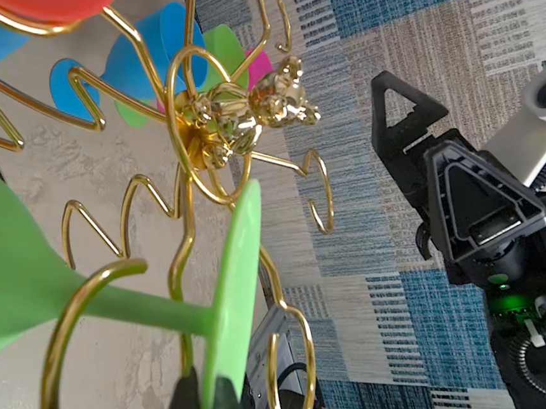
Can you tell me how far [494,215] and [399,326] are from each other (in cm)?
59.1

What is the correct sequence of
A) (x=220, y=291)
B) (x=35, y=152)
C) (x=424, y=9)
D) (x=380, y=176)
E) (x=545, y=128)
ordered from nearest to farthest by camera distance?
(x=220, y=291) → (x=545, y=128) → (x=35, y=152) → (x=424, y=9) → (x=380, y=176)

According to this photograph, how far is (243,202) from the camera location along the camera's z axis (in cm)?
10.7

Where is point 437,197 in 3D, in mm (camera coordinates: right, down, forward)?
(105, -6, 304)

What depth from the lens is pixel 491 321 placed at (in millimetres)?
430

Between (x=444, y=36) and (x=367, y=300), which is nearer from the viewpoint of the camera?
(x=444, y=36)

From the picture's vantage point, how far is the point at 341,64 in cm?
75.8

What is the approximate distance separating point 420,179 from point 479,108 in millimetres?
400

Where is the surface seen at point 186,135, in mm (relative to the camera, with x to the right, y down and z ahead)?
(-38, -28, 178)

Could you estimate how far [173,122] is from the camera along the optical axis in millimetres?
162

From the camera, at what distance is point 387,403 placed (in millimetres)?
925

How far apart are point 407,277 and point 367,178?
0.182 meters

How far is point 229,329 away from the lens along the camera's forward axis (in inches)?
3.93

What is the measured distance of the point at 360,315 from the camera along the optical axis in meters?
0.886

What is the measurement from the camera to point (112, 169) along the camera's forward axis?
522 millimetres

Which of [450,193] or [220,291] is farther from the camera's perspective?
[450,193]

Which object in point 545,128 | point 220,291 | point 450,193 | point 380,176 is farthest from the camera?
point 380,176

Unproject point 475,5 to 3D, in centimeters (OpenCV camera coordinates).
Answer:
(29.6, -28.3, 66.8)

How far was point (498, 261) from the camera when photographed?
1.330 ft

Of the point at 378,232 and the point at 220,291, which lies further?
the point at 378,232

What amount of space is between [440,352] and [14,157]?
772 mm

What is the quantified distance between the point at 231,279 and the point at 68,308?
0.043 metres

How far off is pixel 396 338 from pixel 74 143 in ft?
2.223
